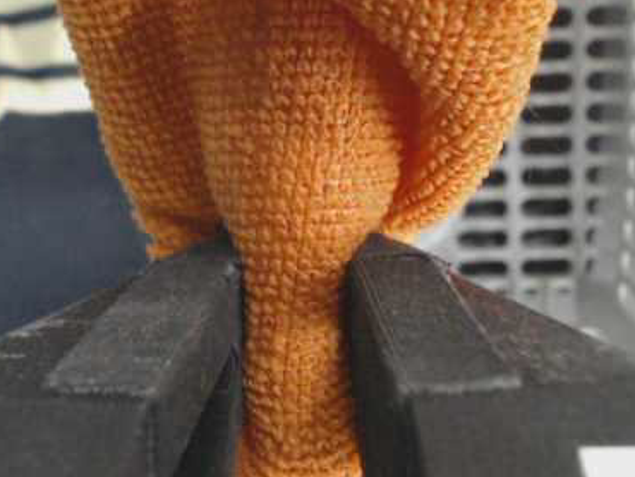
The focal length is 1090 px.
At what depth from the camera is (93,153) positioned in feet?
1.245

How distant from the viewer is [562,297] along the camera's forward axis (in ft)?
1.743

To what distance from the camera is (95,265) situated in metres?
0.385

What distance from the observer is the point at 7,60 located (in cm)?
35.5

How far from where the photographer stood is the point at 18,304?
0.387 m

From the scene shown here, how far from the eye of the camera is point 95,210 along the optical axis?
38.4 centimetres

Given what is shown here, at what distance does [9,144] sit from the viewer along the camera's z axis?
371 mm

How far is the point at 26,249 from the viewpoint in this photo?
1.265ft
